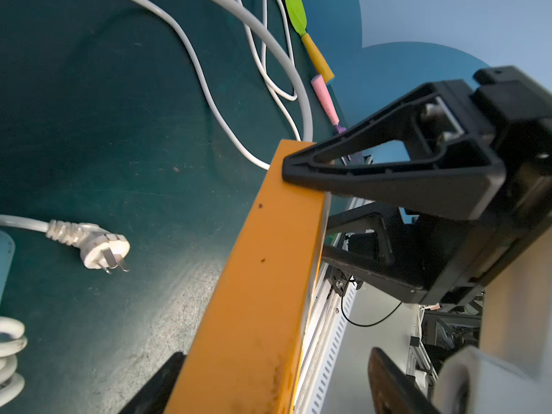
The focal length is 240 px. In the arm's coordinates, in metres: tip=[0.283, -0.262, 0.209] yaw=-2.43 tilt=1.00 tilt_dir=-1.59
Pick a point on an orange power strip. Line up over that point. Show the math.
Orange power strip: at (255, 282)
Going straight down, the gripper lands at: (130, 305)
Gap right in the picture ≈ -0.010 m, after correcting for the viewing angle (in raw pixels, the point is right of the landing spot)
Gap up in the picture ≈ 0.026 m
Picture right, in the arm's axes = (cos(yaw), sin(yaw)) = (cos(-2.43), sin(-2.43)) = (-0.757, -0.653)
Picture up, in the arm's axes = (-sin(yaw), cos(yaw)) = (0.653, -0.757)
Move = gap right · picture right + gap up · picture up = -0.010 · (-0.757, -0.653) + 0.026 · (0.653, -0.757) = (0.025, -0.013) m
Goal = tip + move = (0.283, -0.262) + (0.025, -0.013) = (0.308, -0.275) m
Length of the move = √(0.025² + (-0.013)²) = 0.028 m
Lined up to begin with (within 0.02 m)? 0.028 ≥ 0.02, so no
